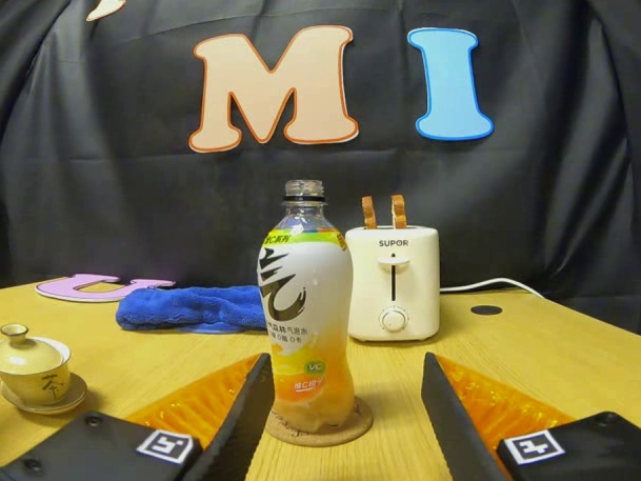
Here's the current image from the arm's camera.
In the real scene, the white toaster at 394,254 and the round coaster at 357,424 are separated by 25.9 cm, point to point.
Edge to edge, the bottle at 305,272 spans 5.5 cm.
The camera depth at the round coaster at 357,424 is 23.0 cm.
Between the bottle at 305,272 and the white toaster at 394,254, the one that lies farther from the camera is the white toaster.
